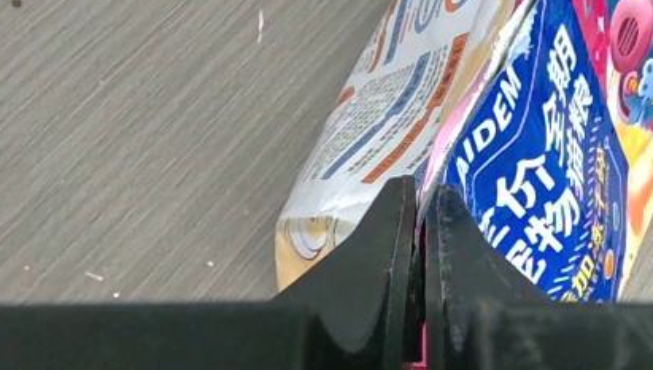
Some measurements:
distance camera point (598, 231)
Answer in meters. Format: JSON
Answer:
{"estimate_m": 0.233}
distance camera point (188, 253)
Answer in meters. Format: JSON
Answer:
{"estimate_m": 0.436}
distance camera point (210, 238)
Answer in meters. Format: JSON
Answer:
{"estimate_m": 0.437}
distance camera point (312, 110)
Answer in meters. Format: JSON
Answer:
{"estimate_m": 0.452}
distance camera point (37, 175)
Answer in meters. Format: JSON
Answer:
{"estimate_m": 0.455}
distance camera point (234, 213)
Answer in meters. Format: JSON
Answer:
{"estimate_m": 0.440}
